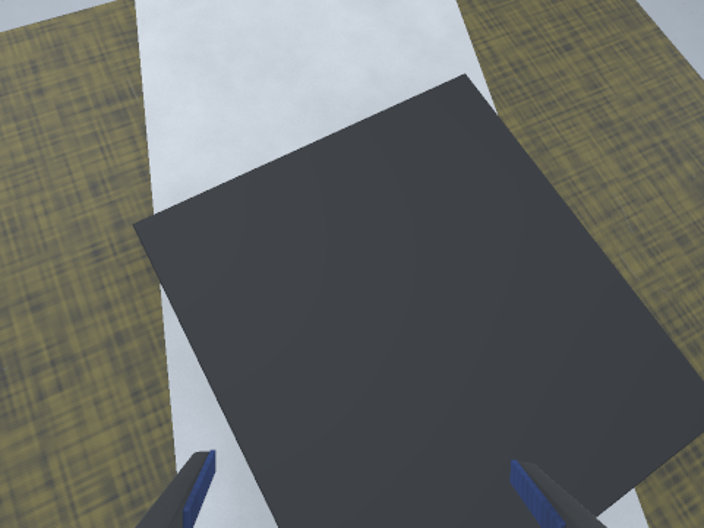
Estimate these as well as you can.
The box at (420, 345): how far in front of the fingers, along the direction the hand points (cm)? Close to 11.3 centimeters.
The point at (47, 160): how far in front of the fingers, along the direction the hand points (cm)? Close to 15.2 centimeters.
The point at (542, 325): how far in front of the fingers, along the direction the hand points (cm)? Close to 12.3 centimeters.
